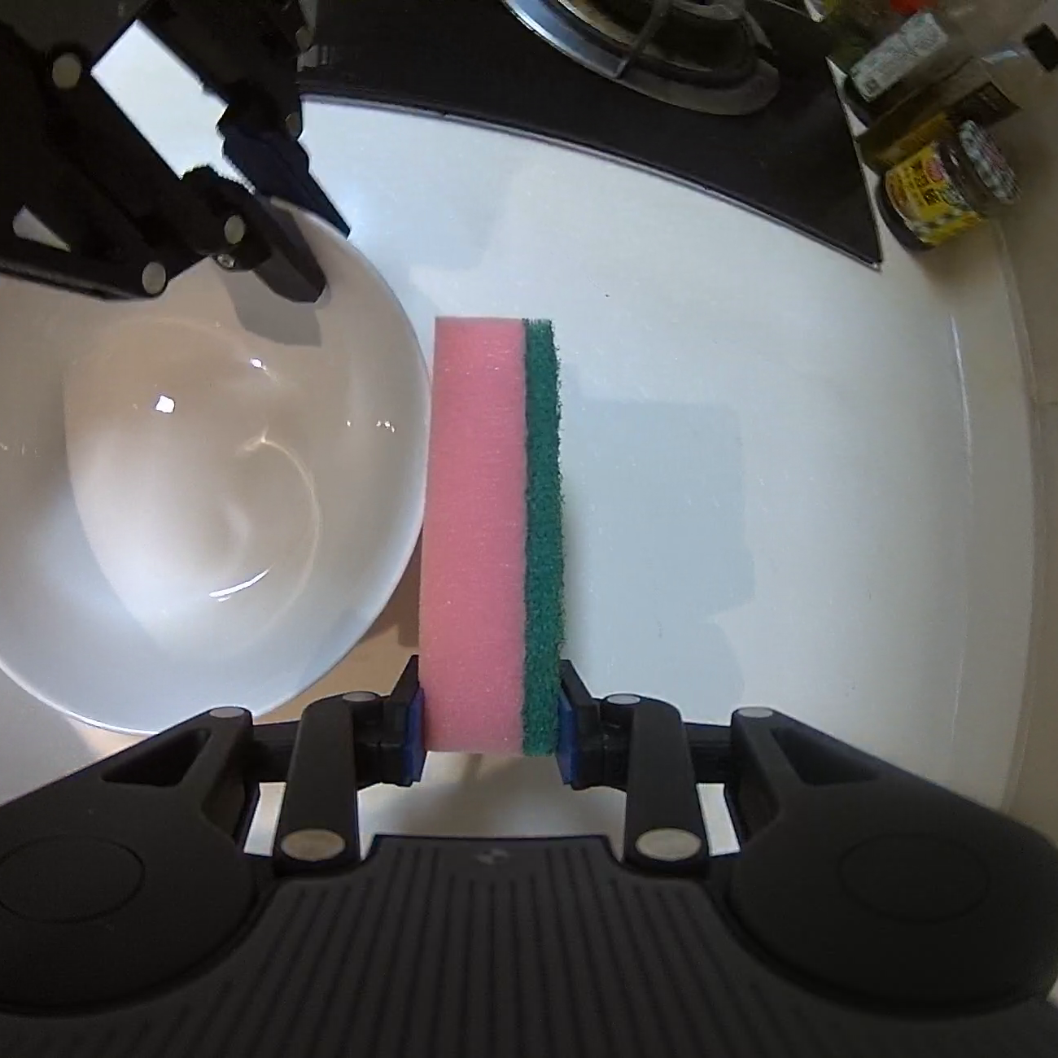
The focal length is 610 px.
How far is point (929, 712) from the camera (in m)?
0.282
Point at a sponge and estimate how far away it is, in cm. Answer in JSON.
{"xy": [492, 523], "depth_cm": 12.2}
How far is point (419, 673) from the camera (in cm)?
11.8
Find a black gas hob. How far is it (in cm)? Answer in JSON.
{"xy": [448, 56], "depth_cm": 22.7}
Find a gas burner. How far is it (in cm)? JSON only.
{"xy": [687, 53], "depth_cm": 25.2}
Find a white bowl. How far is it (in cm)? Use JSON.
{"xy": [176, 494], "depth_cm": 18.8}
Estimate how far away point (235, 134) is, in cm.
11.9
